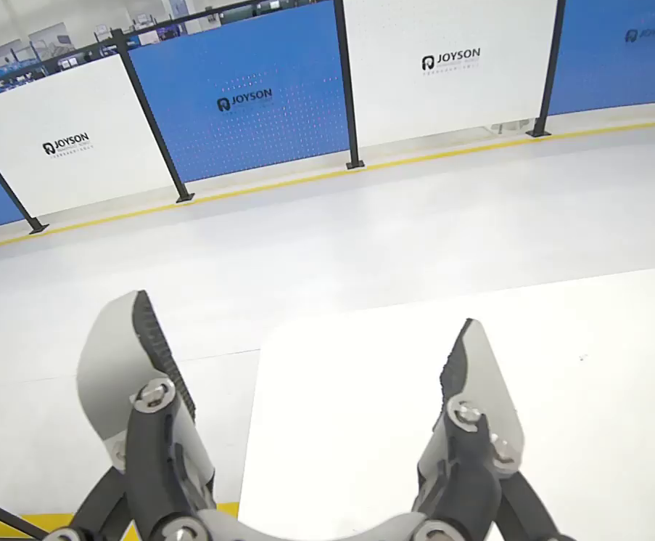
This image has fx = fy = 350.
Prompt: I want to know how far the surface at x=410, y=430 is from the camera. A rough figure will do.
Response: around 35 centimetres

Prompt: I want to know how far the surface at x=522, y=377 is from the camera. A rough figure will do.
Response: around 38 centimetres

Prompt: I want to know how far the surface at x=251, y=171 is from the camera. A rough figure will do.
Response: around 298 centimetres

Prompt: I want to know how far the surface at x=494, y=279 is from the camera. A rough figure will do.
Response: around 162 centimetres

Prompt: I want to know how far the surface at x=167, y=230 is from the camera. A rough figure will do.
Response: around 249 centimetres

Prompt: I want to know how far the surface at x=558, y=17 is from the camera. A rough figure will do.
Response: around 250 centimetres

